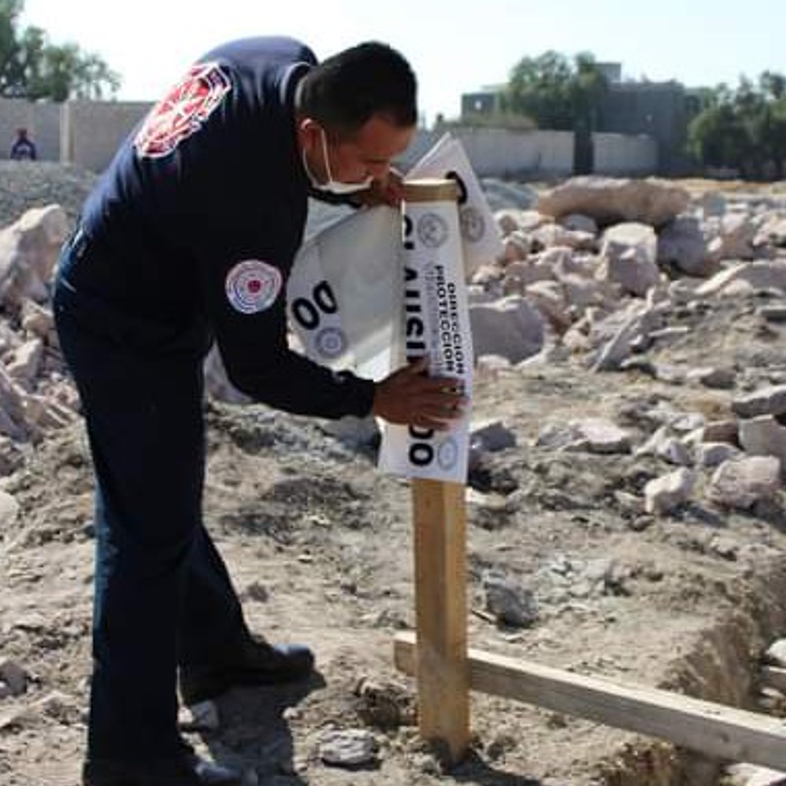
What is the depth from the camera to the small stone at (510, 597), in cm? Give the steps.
Opposite edges: (484, 606), (538, 606)
Physical size parallel to the image plane: about 17.4 cm
Size in the image = 538 - 484 = 54 px
Focal length: about 1410 px
Distance = focal length * physical size / size in the image = 1410 * 17.4 / 54 = 454.3 cm
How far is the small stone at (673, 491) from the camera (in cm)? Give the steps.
Opposite edges: (643, 506), (696, 479)
Physical size parallel to the image plane: about 24.6 cm
Size in the image = sqrt((696 - 643)^2 + (506 - 479)^2) = 59 px
Distance = focal length * physical size / size in the image = 1410 * 24.6 / 59 = 587.9 cm
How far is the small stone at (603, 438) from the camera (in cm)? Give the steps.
Opposite edges: (572, 436), (633, 437)
Physical size parallel to the image plane: about 28.3 cm
Size in the image = sqrt((633 - 572)^2 + (437 - 436)^2) = 61 px
Distance = focal length * physical size / size in the image = 1410 * 28.3 / 61 = 654.1 cm
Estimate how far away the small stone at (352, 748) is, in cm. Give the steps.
Opposite edges: (316, 752), (379, 746)
Physical size parallel to the image plane: about 15.4 cm
Size in the image = sqrt((379 - 316)^2 + (752 - 746)^2) = 63 px
Distance = focal length * physical size / size in the image = 1410 * 15.4 / 63 = 344.7 cm
